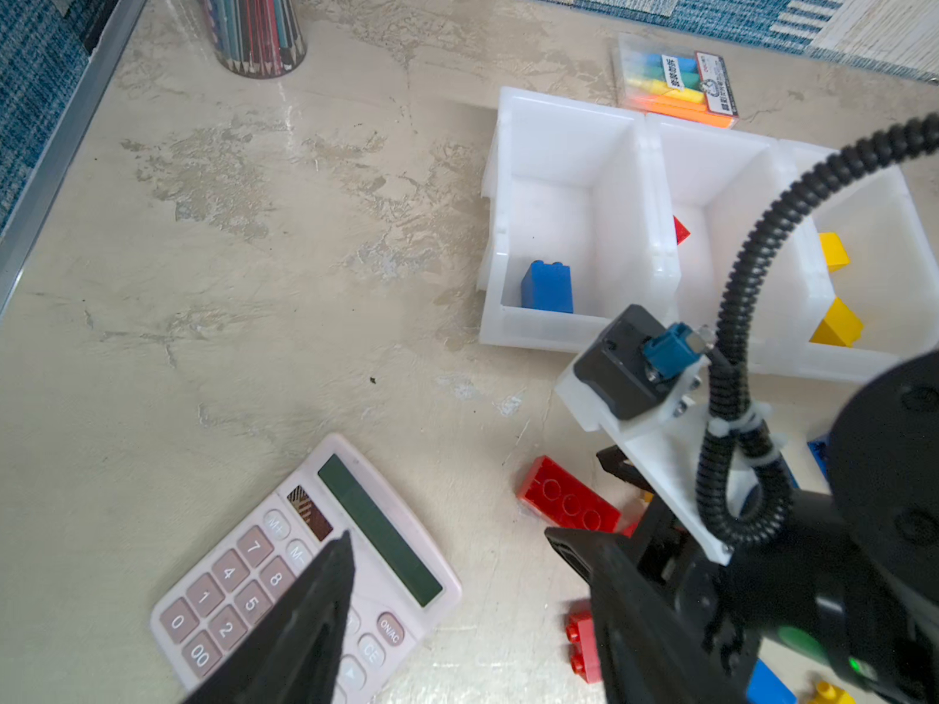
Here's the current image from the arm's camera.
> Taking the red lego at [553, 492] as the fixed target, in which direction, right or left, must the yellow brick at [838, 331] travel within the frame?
left
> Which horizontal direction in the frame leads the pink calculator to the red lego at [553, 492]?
right
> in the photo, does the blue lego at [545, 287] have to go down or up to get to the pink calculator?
down
